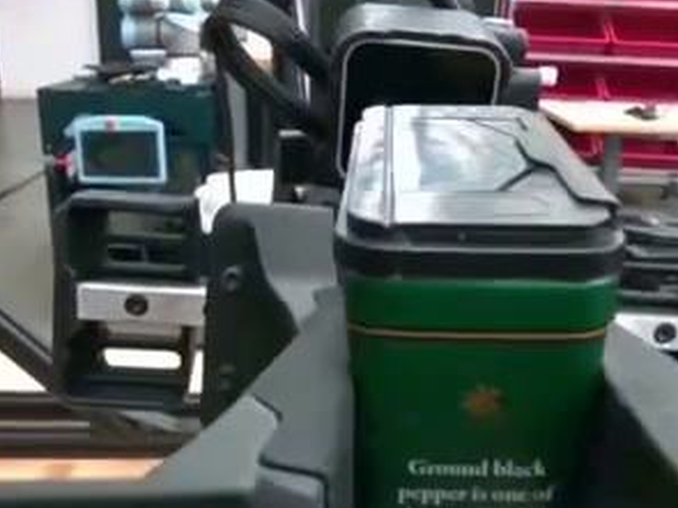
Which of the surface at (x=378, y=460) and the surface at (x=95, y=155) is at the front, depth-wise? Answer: The surface at (x=378, y=460).
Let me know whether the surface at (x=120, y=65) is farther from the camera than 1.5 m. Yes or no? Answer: Yes.
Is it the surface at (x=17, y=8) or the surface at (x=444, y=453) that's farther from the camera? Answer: The surface at (x=17, y=8).
